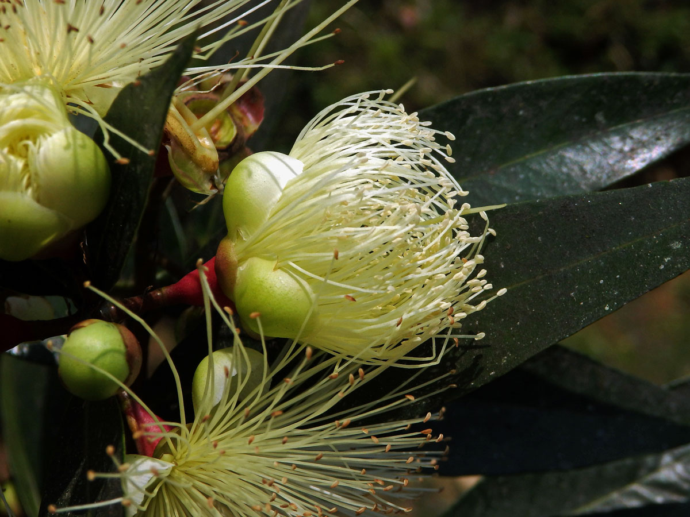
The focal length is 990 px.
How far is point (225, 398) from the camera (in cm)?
12.4
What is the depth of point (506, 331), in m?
0.133
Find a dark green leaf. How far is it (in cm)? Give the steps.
Pixel: (138, 170)
Opposite edges: (99, 286), (190, 35)
Span in the image = √((190 - 99)² + (286 - 35)²) = 267 px
Actual span ≈ 3.2 cm
Depth = focal length × actual span / span in the image = 990 × 3.2 / 267 = 11.9 cm
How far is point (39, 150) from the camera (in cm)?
11.4
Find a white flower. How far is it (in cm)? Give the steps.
Pixel: (355, 236)
Opposite edges: (234, 170), (483, 307)
Span in the image = √((483 - 234)² + (307 - 170)²) = 284 px
Actual span ≈ 3.6 cm
Depth = focal length × actual span / span in the image = 990 × 3.6 / 284 = 12.5 cm
